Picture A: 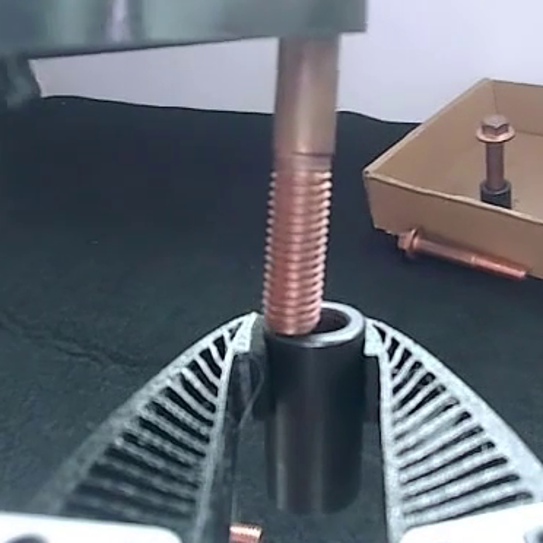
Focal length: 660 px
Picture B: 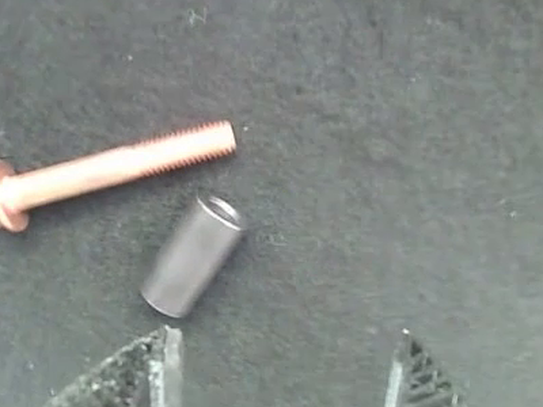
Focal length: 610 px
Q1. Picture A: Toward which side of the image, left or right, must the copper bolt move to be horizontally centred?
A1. left

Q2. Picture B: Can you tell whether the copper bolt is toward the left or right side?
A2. left

